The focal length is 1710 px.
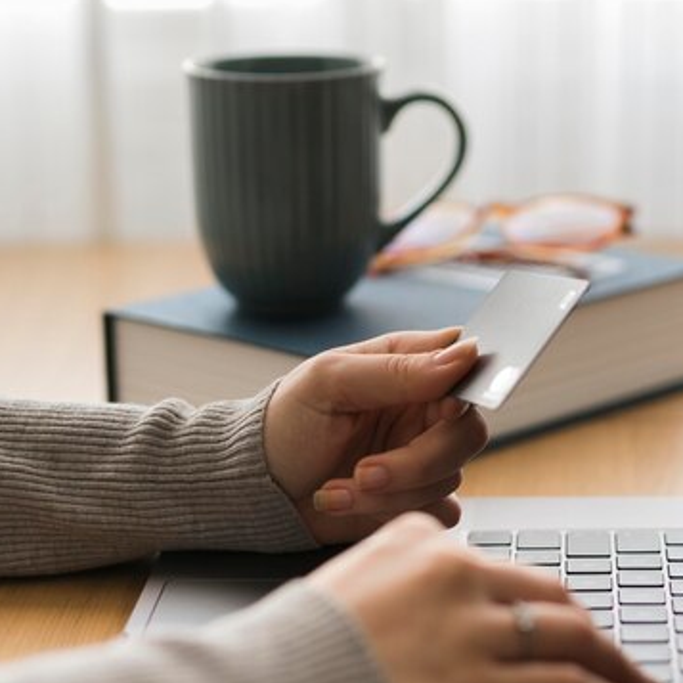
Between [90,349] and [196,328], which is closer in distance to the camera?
[196,328]

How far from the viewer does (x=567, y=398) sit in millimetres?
1044

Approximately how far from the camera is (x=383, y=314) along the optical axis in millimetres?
1057

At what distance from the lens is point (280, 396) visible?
82 centimetres

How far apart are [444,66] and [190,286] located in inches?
17.2

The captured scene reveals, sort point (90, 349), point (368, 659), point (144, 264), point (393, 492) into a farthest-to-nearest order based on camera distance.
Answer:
point (144, 264) > point (90, 349) > point (393, 492) > point (368, 659)

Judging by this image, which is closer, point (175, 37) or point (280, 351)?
point (280, 351)

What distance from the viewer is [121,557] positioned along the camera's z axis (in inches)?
32.4

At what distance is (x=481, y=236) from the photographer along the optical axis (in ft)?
3.98

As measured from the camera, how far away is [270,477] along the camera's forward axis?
810mm

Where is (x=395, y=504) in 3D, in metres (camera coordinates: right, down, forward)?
(0.03, 0.08, 0.80)

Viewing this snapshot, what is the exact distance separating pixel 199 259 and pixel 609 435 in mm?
596

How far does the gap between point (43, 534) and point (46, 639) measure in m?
0.07

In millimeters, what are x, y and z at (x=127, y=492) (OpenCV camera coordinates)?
(-102, 72, 819)

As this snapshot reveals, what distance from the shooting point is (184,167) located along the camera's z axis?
5.68ft

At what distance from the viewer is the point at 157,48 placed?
1.71 metres

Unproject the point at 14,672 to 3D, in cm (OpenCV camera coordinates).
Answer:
(-10, 11, 55)

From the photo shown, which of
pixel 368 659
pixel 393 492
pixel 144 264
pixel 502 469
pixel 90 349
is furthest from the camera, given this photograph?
pixel 144 264

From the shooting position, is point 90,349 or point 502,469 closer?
point 502,469

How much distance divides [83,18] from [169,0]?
0.09 metres

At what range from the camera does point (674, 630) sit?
701 mm

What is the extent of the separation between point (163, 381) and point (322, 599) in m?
0.50

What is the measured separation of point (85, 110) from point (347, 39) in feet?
0.89
